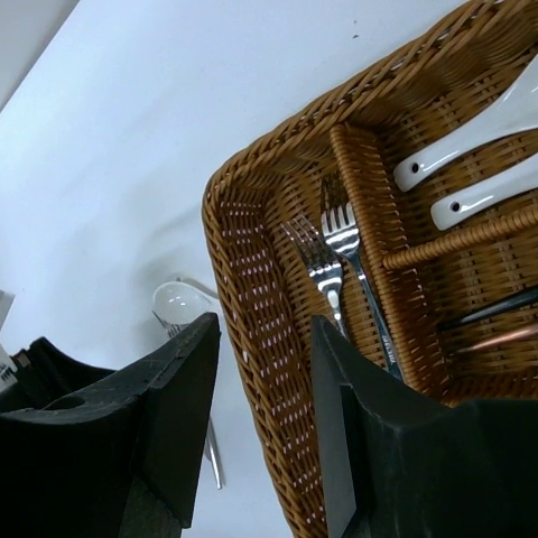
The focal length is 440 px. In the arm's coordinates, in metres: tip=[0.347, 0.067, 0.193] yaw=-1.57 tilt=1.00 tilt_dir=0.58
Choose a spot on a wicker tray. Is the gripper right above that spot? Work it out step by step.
Wicker tray: at (430, 275)
Spot straight below the gripper: (445, 278)
Error right in the image ≈ -0.009 m
Error up in the image ≈ 0.001 m
Image right, in the arm's axes = (cos(yaw), sin(yaw)) = (cos(-1.57), sin(-1.57)) = (0.001, -1.000)
Image up, in the arm's axes = (-sin(yaw), cos(yaw)) = (1.000, 0.001)
Move = error right × image right + error up × image up = -0.009 × (0.001, -1.000) + 0.001 × (1.000, 0.001) = (0.001, 0.009) m
Goal = tip + move = (0.347, 0.067) + (0.001, 0.009) = (0.348, 0.076) m
Distance to move = √(0.001² + 0.009²) = 0.009 m
Lined up (within 0.02 m)? 0.009 < 0.02, so yes
